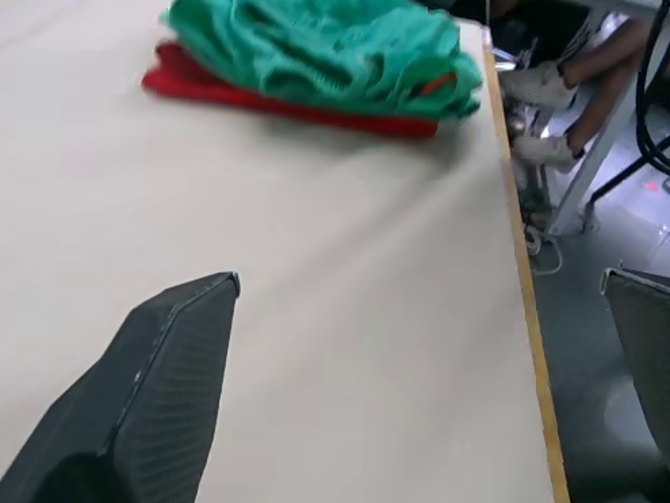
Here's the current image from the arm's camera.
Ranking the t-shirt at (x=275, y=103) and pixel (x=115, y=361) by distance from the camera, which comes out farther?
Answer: the t-shirt at (x=275, y=103)
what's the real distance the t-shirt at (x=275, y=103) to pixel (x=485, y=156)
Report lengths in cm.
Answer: 15.7 centimetres
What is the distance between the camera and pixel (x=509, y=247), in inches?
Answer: 12.5 inches
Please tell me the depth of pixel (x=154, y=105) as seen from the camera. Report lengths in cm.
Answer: 36.5 centimetres
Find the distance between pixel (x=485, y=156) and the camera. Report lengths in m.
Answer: 0.387 metres
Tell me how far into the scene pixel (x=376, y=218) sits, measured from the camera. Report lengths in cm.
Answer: 31.1 centimetres
